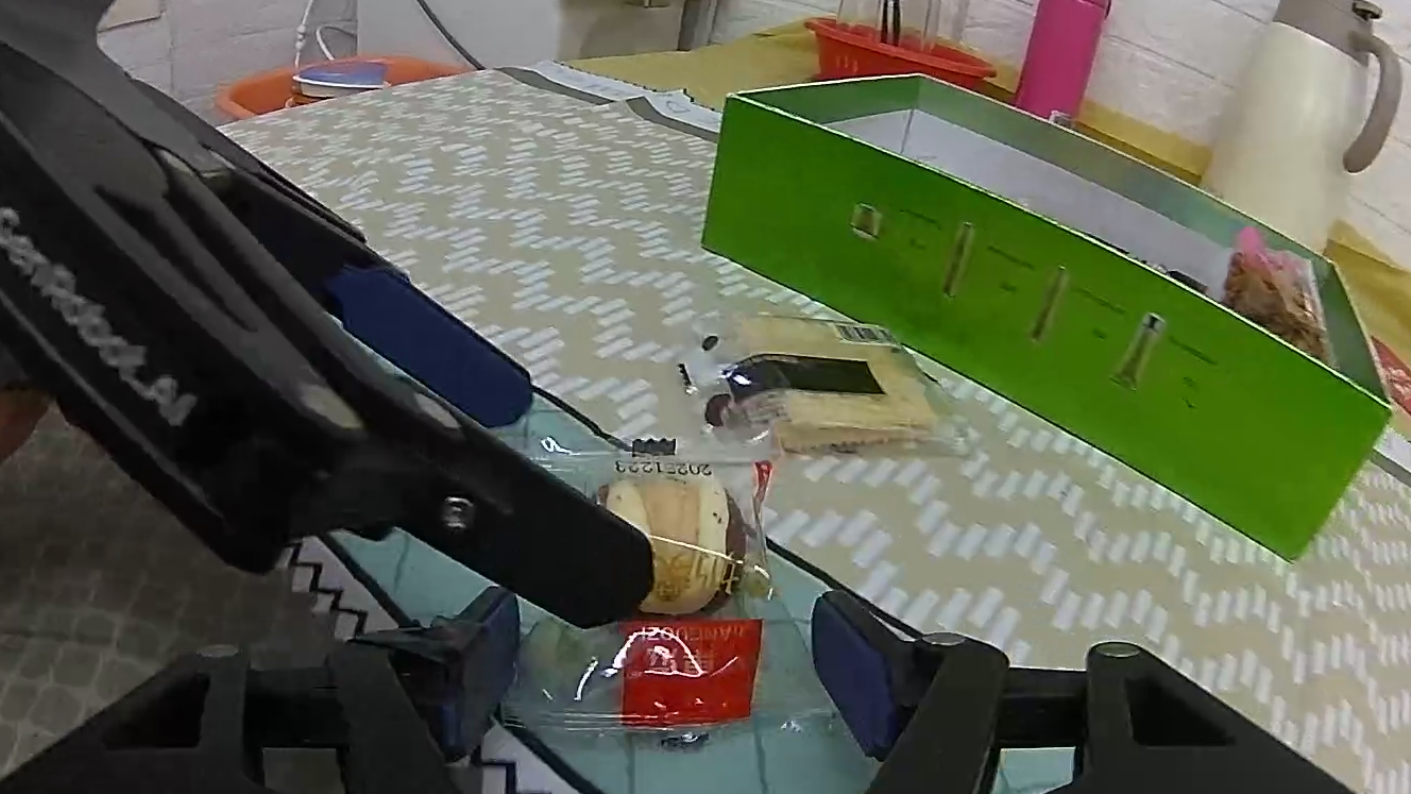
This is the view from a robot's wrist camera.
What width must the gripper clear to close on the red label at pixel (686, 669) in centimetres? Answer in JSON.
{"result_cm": 2.5}
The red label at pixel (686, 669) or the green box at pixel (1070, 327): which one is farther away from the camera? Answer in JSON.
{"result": "green box"}
